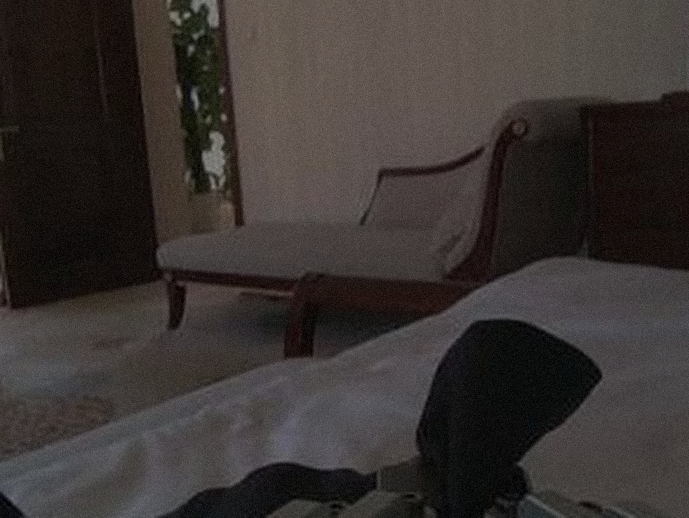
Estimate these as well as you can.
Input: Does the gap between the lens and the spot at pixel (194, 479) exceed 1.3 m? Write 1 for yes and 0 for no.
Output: 0
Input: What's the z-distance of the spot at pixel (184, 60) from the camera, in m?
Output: Around 5.35 m
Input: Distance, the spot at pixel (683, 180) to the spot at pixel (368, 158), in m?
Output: Around 1.70 m
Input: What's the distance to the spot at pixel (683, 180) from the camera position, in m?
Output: Around 2.82 m
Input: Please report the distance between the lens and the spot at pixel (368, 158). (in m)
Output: Around 4.22 m
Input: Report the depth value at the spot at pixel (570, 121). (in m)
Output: Around 2.98 m
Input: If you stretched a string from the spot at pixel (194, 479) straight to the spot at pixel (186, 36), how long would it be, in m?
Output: Around 4.81 m
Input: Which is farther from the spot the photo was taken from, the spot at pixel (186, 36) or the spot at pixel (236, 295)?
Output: The spot at pixel (186, 36)
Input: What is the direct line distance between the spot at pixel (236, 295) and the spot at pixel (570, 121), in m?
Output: Around 2.03 m
